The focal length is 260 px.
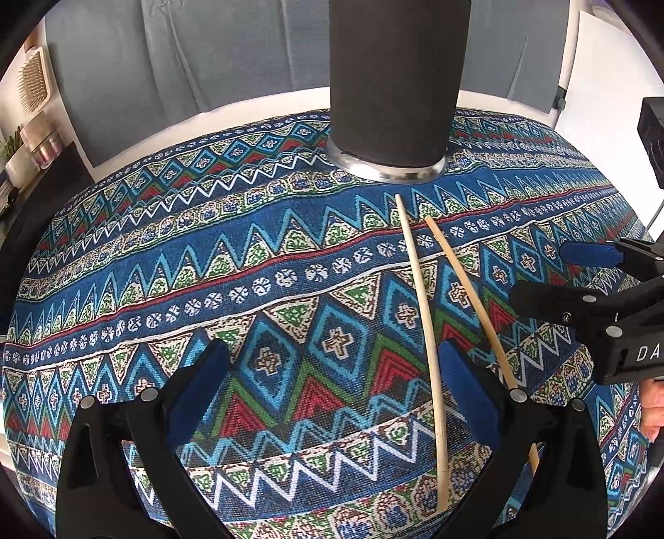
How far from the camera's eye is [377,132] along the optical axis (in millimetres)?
167

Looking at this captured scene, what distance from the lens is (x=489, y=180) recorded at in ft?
0.646

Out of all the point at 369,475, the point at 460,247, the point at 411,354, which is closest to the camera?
the point at 369,475

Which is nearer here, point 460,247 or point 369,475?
point 369,475

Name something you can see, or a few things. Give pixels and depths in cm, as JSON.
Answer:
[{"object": "patterned cloth", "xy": [208, 256], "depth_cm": 14.9}, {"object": "black cup", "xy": [395, 82], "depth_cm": 13.0}]

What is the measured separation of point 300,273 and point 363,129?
119 mm

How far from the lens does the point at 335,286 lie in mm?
136

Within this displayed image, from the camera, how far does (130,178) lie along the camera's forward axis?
0.683 feet

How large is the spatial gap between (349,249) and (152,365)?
13.3cm

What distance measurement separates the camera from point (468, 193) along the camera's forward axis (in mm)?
187

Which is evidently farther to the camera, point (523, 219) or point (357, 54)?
point (523, 219)

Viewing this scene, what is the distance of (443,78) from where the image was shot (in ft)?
0.414

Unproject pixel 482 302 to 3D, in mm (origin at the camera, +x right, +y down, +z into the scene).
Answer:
(87, 18, 128)

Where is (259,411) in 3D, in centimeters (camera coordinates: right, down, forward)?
(-3.2, 6.3, 9.9)

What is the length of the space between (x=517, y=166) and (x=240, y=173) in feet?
1.001

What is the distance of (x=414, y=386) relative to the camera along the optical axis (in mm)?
105

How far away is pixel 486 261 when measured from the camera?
0.144 metres

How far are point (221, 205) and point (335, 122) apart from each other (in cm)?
11.5
